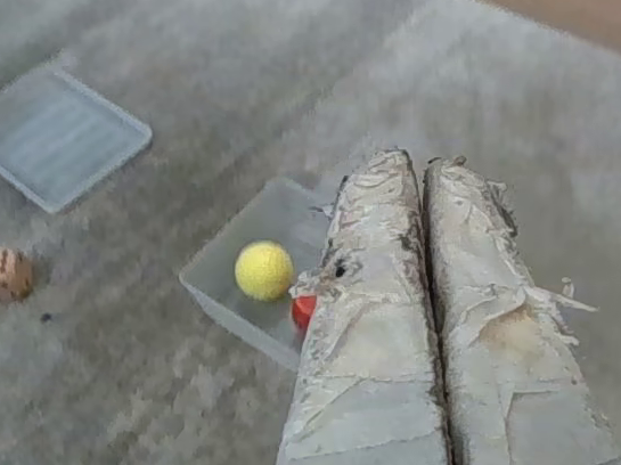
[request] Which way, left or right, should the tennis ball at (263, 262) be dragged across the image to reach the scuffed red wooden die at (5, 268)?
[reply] Left
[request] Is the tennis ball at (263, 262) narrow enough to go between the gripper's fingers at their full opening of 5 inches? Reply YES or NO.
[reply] YES
